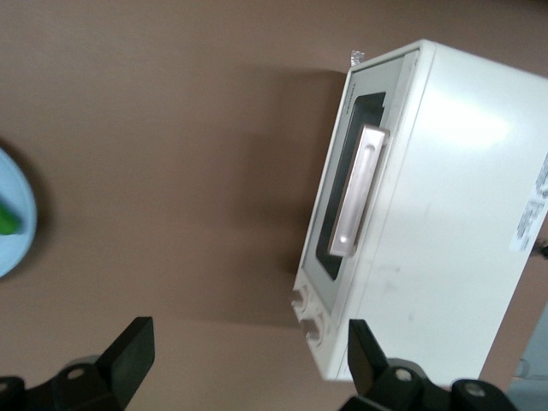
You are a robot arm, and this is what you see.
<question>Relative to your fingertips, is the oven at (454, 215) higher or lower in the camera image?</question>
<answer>higher</answer>
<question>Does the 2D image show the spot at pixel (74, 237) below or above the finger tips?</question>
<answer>above</answer>
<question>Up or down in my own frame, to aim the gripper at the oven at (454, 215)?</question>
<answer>up</answer>
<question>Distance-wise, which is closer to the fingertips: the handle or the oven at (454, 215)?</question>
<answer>handle</answer>
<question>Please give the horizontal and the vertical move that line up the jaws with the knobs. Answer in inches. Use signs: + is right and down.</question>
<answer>(1.9, 4.9)</answer>
